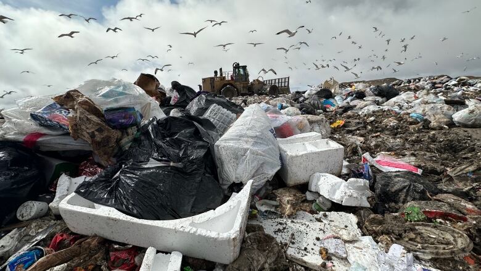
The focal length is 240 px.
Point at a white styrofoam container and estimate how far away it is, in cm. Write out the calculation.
Position in the image: (166, 234)
Opposite edges: (65, 221), (242, 232)
Apparent size = sqrt((242 - 65)^2 + (232 - 221)^2) = 177 px
Real size: about 62.0 cm
Distance from the camera = focal length * real size / apparent size = 240 * 62.0 / 177 = 84.1 cm
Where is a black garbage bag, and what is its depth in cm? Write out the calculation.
Position in the image: (161, 171)
Opposite edges: (92, 201), (212, 150)
Apparent size = sqrt((212 - 92)^2 + (201 - 150)^2) = 130 px
Real size: about 54.1 cm
Distance from the camera = focal length * real size / apparent size = 240 * 54.1 / 130 = 99.9 cm
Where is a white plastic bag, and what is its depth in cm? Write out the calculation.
Position in the image: (121, 96)
Opposite edges: (81, 84), (164, 114)
Apparent size = sqrt((164 - 81)^2 + (114 - 84)^2) = 88 px
Real size: about 54.1 cm
Distance from the camera = focal length * real size / apparent size = 240 * 54.1 / 88 = 147.5 cm
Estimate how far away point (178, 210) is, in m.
0.93
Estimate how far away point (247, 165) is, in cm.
108.1
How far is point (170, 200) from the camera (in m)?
0.93
